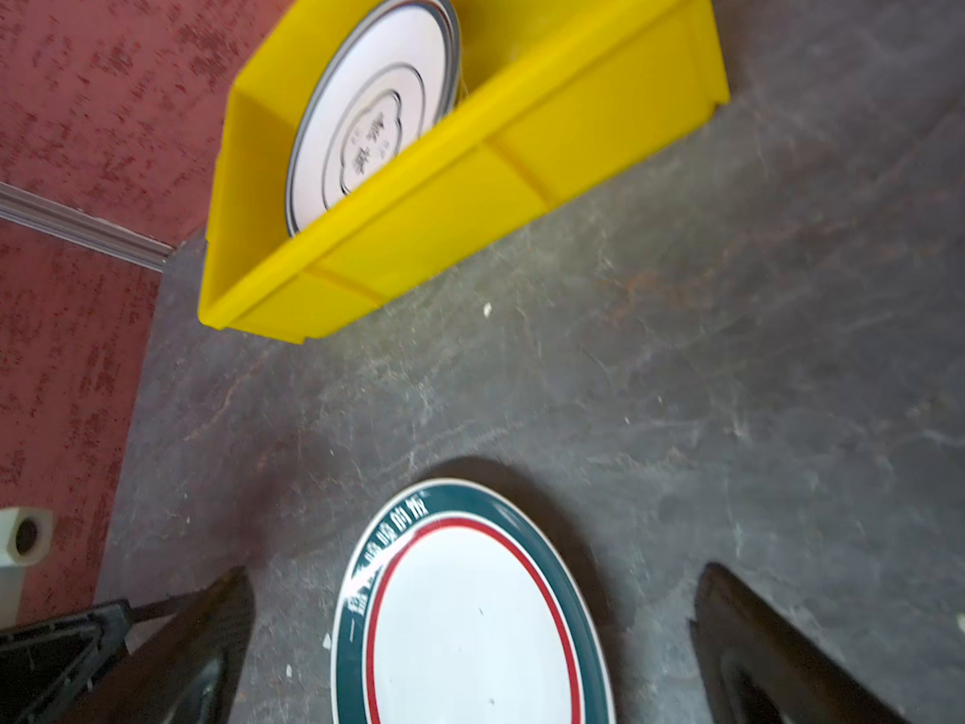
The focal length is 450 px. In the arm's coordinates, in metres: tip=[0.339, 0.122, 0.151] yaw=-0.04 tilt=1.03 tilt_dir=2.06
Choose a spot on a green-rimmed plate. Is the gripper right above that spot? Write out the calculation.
Green-rimmed plate: at (468, 660)
Spot straight below the gripper: (673, 565)
Offset right in the image ~ -0.109 m
Offset up in the image ~ -0.048 m
Image right, in the arm's axes = (cos(yaw), sin(yaw)) = (cos(-0.04), sin(-0.04)) = (0.999, -0.040)
Image up, in the arm's axes = (-sin(yaw), cos(yaw)) = (0.040, 0.999)
Move = offset right * image right + offset up * image up = -0.109 * (0.999, -0.040) + (-0.048) * (0.040, 0.999) = (-0.111, -0.044) m
New position = tip + move = (0.339, 0.122) + (-0.111, -0.044) = (0.228, 0.078) m
Length of the move = sqrt((-0.111)**2 + (-0.044)**2) = 0.119 m
Lined up (within 0.02 m)? 0.119 >= 0.02, so no
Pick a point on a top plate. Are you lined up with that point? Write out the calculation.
Top plate: at (388, 86)
Spot straight below the gripper: (673, 565)
Offset right in the image ~ -0.142 m
Offset up in the image ~ 0.307 m
Image right, in the arm's axes = (cos(yaw), sin(yaw)) = (cos(-0.04), sin(-0.04)) = (0.999, -0.040)
Image up, in the arm's axes = (-sin(yaw), cos(yaw)) = (0.040, 0.999)
Move = offset right * image right + offset up * image up = -0.142 * (0.999, -0.040) + 0.307 * (0.040, 0.999) = (-0.130, 0.312) m
New position = tip + move = (0.339, 0.122) + (-0.130, 0.312) = (0.209, 0.434) m
Length of the move = sqrt((-0.130)**2 + 0.312**2) = 0.338 m
Lined up (within 0.02 m)? 0.338 >= 0.02, so no
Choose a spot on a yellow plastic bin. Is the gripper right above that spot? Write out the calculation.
Yellow plastic bin: at (592, 69)
Spot straight below the gripper: (673, 565)
Offset right in the image ~ 0.021 m (as if seen from straight overhead; perspective puts the point's pixel left of the landing spot)
Offset up in the image ~ 0.178 m
Image right, in the arm's axes = (cos(yaw), sin(yaw)) = (cos(-0.04), sin(-0.04)) = (0.999, -0.040)
Image up, in the arm's axes = (-sin(yaw), cos(yaw)) = (0.040, 0.999)
Move = offset right * image right + offset up * image up = 0.021 * (0.999, -0.040) + 0.178 * (0.040, 0.999) = (0.028, 0.177) m
New position = tip + move = (0.339, 0.122) + (0.028, 0.177) = (0.367, 0.299) m
Length of the move = sqrt(0.028**2 + 0.177**2) = 0.179 m
Lined up (within 0.02 m)? 0.179 >= 0.02, so no
